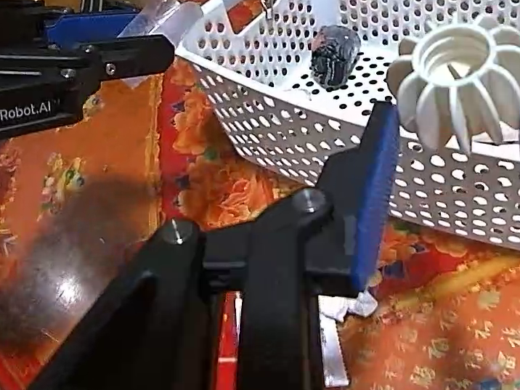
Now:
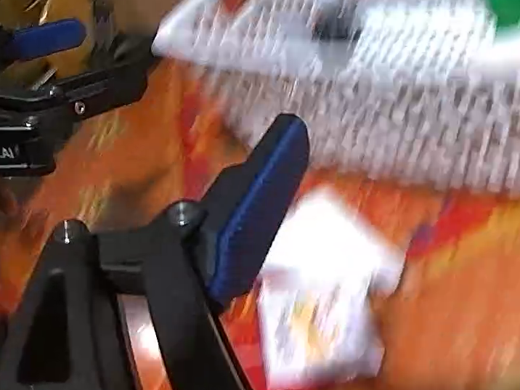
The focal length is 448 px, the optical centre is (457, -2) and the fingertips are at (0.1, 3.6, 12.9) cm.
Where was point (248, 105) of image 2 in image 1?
[240, 112]
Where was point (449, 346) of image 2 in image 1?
[409, 376]
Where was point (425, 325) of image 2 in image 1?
[390, 354]
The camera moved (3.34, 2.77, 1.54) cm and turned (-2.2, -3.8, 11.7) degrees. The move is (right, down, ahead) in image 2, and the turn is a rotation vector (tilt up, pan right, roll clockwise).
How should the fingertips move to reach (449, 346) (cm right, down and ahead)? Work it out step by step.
In image 1: (409, 376)
Lens distortion: too large to triangulate
Depth by eye: about 18.0 cm
Right of the camera: about -0.4 cm
Down from the camera: about 18.1 cm
From the fingertips = (right, down, depth) - fingertips = (-0.4, 18.1, 18.0) - (0.1, 3.6, 12.9) = (-0.5, 14.5, 5.1) cm
Would the fingertips close on that exact spot? no
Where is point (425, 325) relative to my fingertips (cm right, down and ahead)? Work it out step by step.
In image 1: (390, 354)
Lens distortion: too large to triangulate
Depth by eye: about 19.3 cm
Right of the camera: about -1.7 cm
Down from the camera: about 17.5 cm
From the fingertips = (right, down, depth) - fingertips = (-1.7, 17.5, 19.3) - (0.1, 3.6, 12.9) = (-1.8, 13.9, 6.4) cm
Would the fingertips close on that exact spot? no
